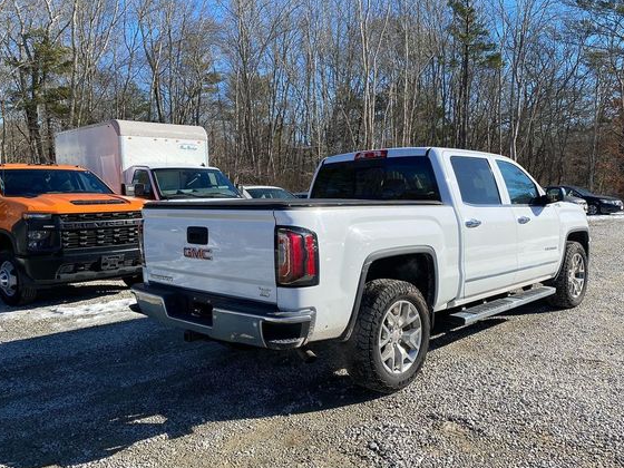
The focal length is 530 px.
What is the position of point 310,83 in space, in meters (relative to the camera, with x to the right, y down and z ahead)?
(-0.09, -9.24, 32.86)

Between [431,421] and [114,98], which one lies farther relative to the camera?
[114,98]

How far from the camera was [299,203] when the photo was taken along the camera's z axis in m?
3.45

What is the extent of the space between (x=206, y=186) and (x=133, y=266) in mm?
3347

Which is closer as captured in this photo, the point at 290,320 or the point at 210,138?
the point at 290,320

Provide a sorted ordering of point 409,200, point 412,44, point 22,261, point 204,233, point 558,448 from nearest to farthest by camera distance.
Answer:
point 558,448, point 204,233, point 409,200, point 22,261, point 412,44

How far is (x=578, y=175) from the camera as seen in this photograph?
4303 cm

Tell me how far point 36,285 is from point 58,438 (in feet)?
12.8

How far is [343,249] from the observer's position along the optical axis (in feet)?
11.8

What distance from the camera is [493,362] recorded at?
4.69m

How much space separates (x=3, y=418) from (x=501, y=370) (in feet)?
12.7

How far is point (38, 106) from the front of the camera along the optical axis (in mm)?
28902

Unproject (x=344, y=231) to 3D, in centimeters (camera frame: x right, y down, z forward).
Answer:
(22, -2, 359)

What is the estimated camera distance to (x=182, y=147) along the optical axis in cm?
1277

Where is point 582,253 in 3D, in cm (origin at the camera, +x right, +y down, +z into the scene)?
(352, 25, 686)

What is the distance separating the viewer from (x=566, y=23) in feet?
119

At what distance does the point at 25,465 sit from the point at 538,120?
45.5m

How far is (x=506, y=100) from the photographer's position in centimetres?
3961

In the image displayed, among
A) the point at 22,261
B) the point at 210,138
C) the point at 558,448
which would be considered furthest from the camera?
the point at 210,138

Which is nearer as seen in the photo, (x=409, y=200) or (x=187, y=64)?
(x=409, y=200)

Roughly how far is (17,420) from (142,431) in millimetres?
970

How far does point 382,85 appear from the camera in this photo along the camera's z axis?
3386 cm

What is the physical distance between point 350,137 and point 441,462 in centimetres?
3234
